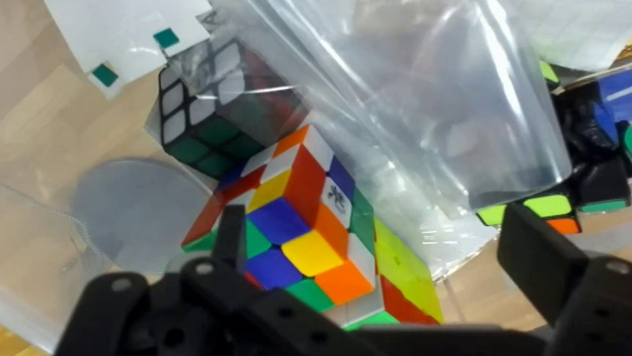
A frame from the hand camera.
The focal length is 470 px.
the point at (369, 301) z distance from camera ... 0.203 meters
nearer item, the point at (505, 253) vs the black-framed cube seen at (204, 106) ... the point at (505, 253)
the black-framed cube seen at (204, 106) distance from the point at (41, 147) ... 0.297 meters
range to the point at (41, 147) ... 0.421 meters
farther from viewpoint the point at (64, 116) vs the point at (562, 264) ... the point at (64, 116)
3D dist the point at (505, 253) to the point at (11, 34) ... 0.394 meters
